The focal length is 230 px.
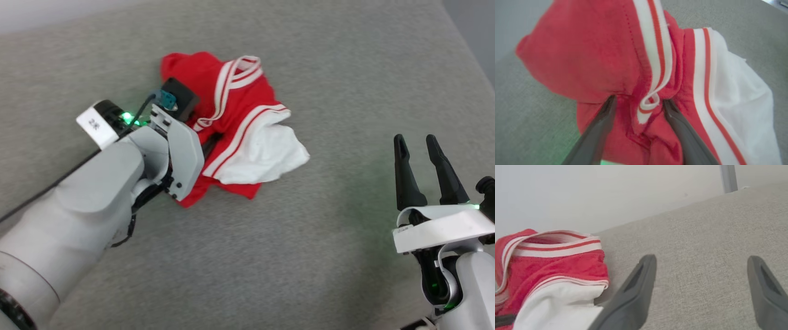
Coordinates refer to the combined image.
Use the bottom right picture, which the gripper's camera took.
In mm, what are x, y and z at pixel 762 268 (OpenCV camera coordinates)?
(50, 10, 90)

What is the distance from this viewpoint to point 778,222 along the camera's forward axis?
268 millimetres

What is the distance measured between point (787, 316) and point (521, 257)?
27.4 cm

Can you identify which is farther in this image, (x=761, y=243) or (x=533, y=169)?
(x=533, y=169)

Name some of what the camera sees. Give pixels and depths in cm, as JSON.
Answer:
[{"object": "garment", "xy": [554, 287], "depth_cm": 23.9}]

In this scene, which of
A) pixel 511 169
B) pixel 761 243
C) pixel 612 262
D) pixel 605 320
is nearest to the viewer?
pixel 605 320

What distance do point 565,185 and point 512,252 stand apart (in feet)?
1.001

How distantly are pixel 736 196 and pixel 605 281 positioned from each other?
25.3 cm

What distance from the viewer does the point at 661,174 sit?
1.748 ft

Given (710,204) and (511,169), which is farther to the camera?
(511,169)

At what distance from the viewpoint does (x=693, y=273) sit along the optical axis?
0.817 ft

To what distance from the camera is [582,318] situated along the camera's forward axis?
0.743ft

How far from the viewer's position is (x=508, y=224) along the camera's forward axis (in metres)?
0.597

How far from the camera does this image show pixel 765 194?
1.129 ft

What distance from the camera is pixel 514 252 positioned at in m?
0.282

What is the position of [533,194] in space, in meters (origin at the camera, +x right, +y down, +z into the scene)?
(-0.232, -0.119, 0.559)

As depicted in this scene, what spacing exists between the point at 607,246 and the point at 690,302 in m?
0.185

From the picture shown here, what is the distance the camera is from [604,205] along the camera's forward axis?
1.881 feet
